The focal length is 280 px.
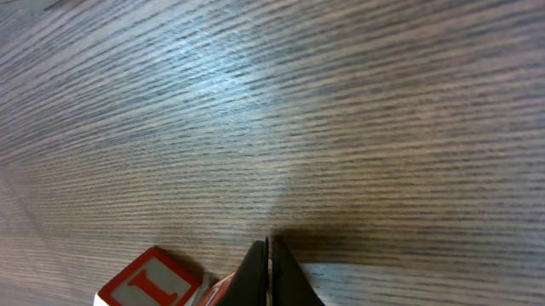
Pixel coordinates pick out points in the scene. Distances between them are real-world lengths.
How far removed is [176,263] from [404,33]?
0.411 feet

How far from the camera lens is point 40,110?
127 millimetres

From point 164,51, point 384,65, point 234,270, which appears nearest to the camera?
point 384,65

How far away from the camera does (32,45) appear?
113 millimetres

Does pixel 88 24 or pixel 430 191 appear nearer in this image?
pixel 430 191

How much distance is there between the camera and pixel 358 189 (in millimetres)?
79

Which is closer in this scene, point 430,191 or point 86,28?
point 430,191

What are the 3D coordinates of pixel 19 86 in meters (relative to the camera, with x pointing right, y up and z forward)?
(-0.117, 0.031, 0.127)

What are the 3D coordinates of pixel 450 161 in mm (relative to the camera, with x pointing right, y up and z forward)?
(44, -2, 67)

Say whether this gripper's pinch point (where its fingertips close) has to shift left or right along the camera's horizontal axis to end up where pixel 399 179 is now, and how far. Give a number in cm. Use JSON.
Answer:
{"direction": "right", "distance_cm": 3.5}

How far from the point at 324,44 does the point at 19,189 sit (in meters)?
0.20

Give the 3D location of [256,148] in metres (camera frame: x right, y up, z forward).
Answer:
(-0.004, 0.001, 0.088)

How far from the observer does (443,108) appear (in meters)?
0.06

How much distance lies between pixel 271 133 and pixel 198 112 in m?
0.03

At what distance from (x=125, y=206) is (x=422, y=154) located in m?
0.12

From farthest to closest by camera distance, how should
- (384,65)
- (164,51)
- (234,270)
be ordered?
(234,270), (164,51), (384,65)

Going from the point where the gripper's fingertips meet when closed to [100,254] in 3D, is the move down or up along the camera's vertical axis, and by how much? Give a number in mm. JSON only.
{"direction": "down", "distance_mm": 22}

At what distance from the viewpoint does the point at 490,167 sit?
64 millimetres

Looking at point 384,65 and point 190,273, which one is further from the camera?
point 190,273

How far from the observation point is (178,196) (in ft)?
0.36

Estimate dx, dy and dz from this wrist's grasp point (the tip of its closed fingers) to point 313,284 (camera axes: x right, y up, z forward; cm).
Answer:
(1.6, -1.2, 0.3)

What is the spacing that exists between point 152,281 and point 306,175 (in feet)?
0.28

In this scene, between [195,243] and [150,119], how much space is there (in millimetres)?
54

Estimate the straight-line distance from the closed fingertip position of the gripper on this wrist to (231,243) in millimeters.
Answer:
20

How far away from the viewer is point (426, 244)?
7.7cm

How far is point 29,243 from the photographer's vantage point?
0.19 m

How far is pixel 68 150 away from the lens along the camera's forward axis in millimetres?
130
